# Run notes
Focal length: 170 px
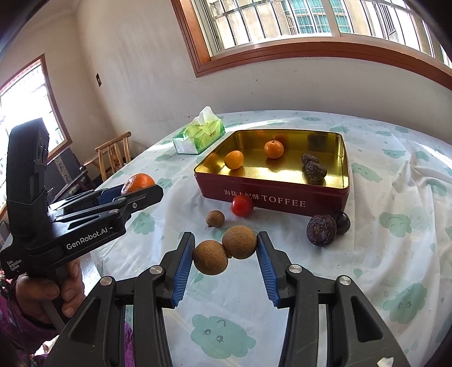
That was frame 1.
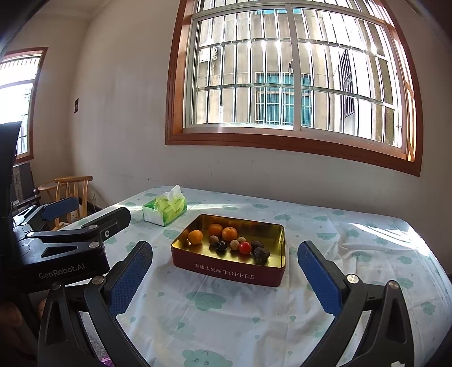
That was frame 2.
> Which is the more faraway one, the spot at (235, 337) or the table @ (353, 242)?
The table @ (353, 242).
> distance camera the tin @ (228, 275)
About 0.311m.
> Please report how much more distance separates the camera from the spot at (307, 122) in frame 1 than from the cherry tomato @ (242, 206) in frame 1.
About 0.230m.
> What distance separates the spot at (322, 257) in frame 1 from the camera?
About 0.163m.
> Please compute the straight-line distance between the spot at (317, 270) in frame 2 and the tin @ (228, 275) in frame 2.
About 0.260m.
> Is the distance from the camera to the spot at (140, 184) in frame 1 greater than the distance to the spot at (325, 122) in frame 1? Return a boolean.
False
